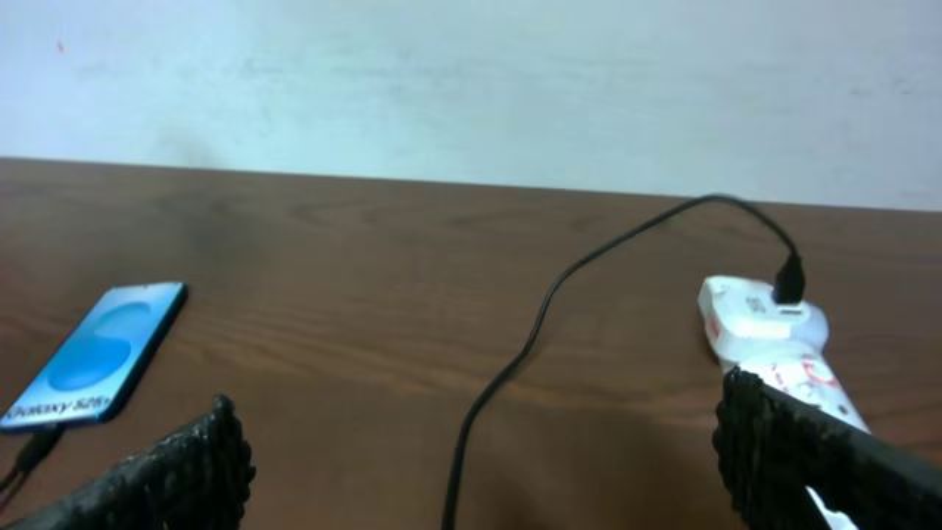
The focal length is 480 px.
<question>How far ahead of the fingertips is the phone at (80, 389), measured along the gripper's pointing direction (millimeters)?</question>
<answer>203</answer>
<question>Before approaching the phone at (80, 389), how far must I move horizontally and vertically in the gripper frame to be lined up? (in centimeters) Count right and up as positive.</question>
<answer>[-28.5, -15.8]</answer>
